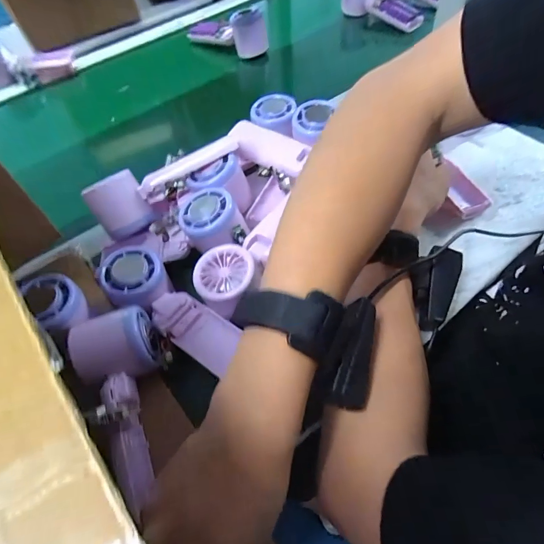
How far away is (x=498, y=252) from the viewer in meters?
0.344

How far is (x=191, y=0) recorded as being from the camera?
775mm

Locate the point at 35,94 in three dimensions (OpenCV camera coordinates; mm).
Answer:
(-409, -299, 653)

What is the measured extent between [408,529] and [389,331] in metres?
0.124

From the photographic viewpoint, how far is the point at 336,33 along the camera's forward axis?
742mm

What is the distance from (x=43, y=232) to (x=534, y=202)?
0.566 m

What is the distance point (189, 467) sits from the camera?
0.177m

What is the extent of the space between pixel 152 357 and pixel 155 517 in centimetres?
13.5

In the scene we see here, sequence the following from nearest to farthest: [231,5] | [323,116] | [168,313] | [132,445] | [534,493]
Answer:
[534,493]
[132,445]
[168,313]
[323,116]
[231,5]

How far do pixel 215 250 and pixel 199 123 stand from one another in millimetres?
458

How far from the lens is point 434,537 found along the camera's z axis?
17.3 cm

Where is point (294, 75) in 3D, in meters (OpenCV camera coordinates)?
(0.043, -0.376, 0.742)

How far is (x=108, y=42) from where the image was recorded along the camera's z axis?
2.370 ft

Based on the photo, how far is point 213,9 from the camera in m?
0.786

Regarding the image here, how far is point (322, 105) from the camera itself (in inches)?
16.69

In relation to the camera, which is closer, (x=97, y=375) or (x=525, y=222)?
(x=97, y=375)

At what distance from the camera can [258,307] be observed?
7.51 inches

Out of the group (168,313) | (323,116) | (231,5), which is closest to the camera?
(168,313)

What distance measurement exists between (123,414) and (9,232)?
320 mm

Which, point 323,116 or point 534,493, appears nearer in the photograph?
point 534,493

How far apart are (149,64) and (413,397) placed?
0.737 metres

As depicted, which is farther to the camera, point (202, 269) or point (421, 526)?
point (202, 269)

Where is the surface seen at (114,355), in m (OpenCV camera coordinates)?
(-0.129, 0.070, 0.279)
